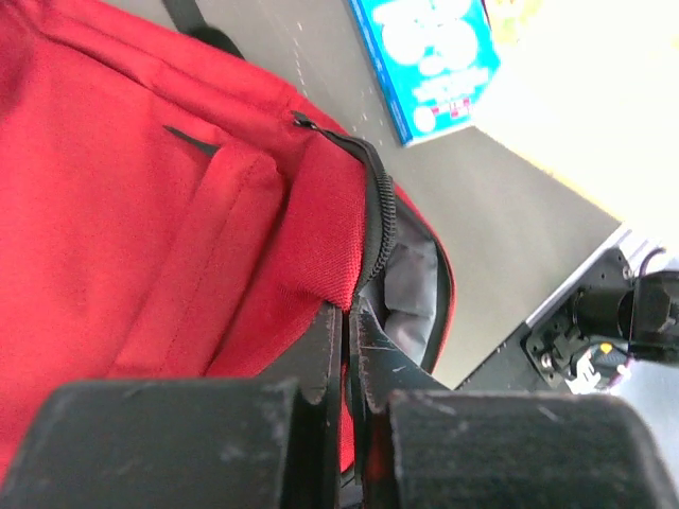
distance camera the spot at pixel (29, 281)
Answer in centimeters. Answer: approx. 27.5 centimeters
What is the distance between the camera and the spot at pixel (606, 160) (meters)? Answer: approx. 0.196 meters
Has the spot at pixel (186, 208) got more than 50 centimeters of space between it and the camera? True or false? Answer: false
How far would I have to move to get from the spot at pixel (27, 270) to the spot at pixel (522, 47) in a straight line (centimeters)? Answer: approx. 32.4 centimeters
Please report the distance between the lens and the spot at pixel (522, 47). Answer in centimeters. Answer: approx. 18.5 centimeters
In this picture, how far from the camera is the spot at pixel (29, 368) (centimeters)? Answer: approx. 27.0 centimeters
